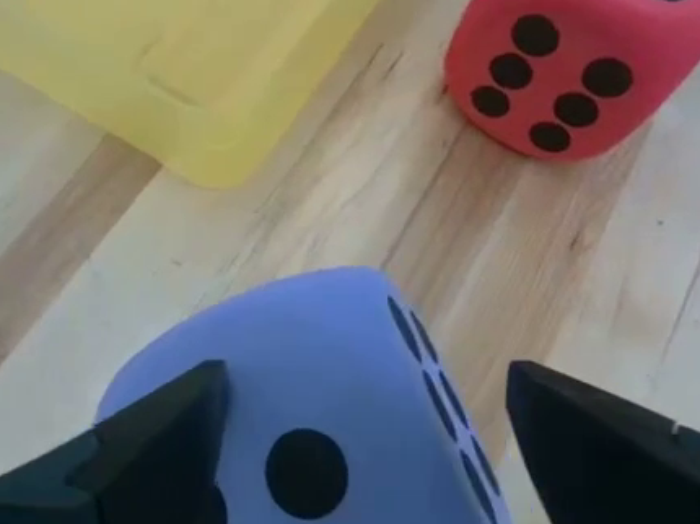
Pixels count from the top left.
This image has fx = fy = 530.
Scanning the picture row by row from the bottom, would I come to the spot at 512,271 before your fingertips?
no
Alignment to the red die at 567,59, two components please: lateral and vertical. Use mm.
right 75, up 69
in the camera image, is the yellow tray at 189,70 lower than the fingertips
no
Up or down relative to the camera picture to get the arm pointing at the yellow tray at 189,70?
up
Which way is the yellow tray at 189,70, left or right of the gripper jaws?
left
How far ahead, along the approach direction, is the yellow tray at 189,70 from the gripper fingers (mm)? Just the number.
152
